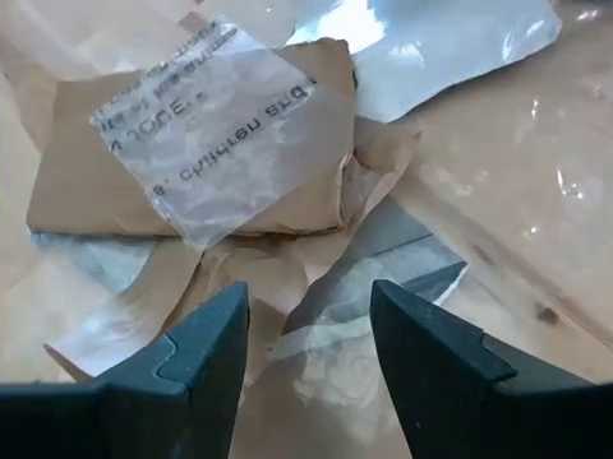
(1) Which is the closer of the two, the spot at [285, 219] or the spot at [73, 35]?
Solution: the spot at [285, 219]
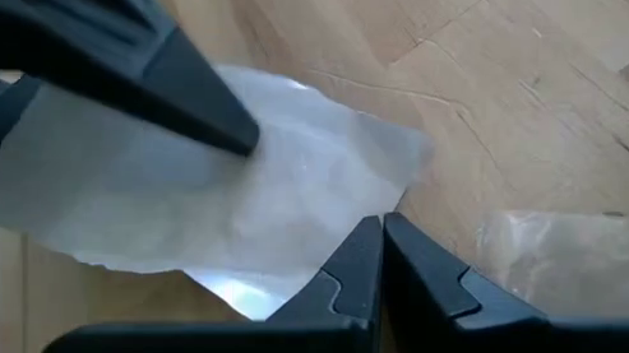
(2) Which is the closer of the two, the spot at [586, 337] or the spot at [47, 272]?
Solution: the spot at [586, 337]
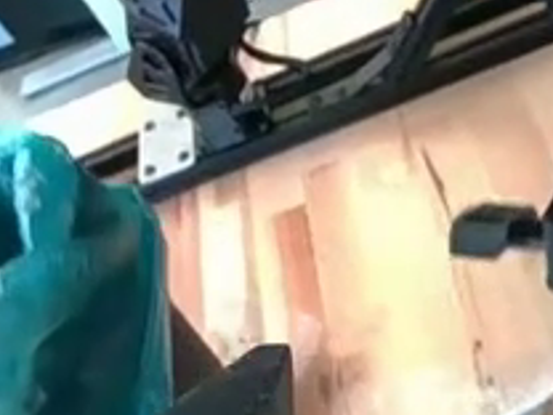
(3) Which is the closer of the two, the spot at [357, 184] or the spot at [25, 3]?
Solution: the spot at [357, 184]
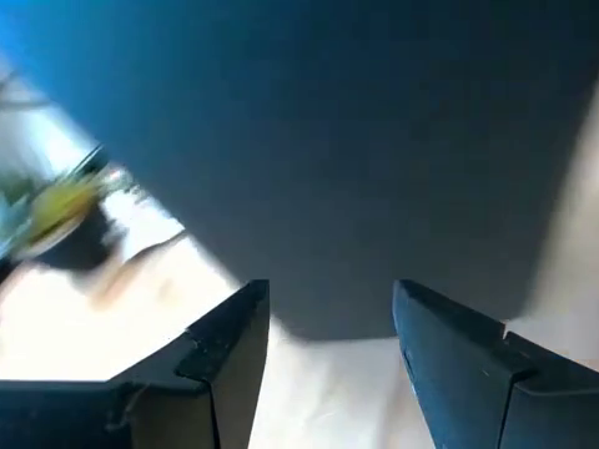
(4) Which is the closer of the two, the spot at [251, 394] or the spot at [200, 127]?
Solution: the spot at [251, 394]
